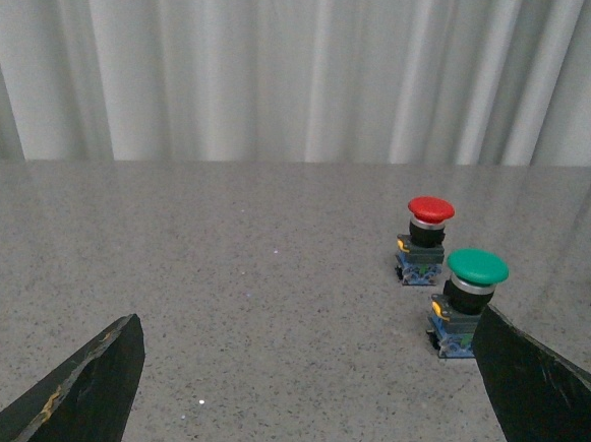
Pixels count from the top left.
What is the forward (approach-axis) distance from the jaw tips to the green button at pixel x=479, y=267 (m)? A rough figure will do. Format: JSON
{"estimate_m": 0.14}
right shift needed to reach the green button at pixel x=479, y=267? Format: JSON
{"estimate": true}
